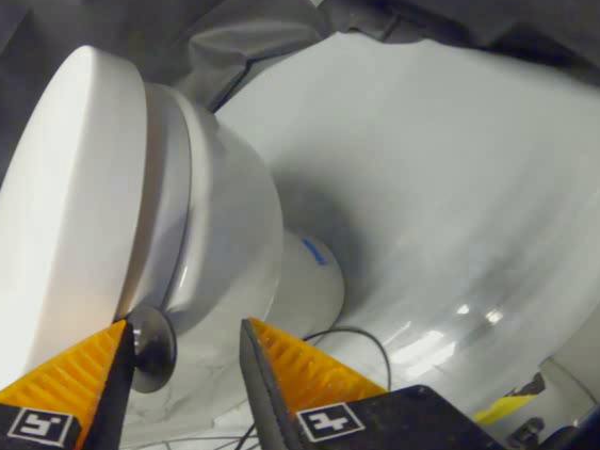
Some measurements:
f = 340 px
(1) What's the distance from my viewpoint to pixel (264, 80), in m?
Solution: 0.870 m.
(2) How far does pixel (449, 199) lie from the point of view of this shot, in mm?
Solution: 499 mm.
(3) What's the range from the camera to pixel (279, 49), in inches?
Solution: 32.4 in.
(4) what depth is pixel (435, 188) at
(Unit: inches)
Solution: 20.4 in.
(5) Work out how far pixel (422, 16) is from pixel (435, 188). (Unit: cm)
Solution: 35.4 cm.
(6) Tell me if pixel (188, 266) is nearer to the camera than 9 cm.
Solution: No.
